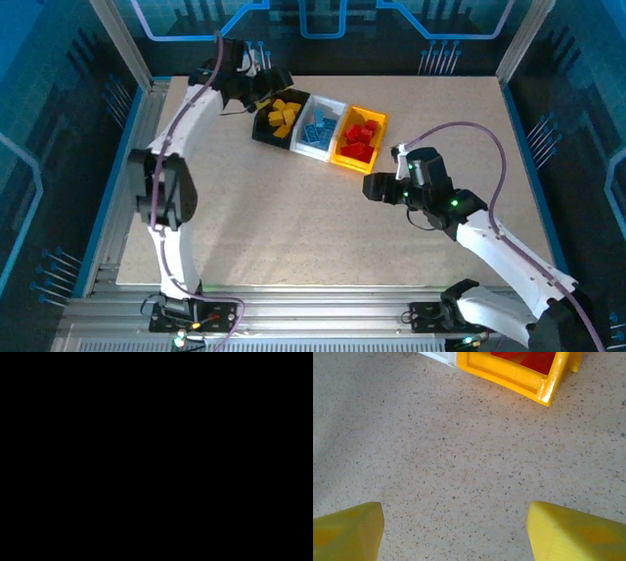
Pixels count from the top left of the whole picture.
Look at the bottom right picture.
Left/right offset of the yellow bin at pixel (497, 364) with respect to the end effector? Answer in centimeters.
4.6 cm to the right or so.
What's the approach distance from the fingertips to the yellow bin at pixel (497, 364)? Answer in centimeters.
Still 17.6 cm.
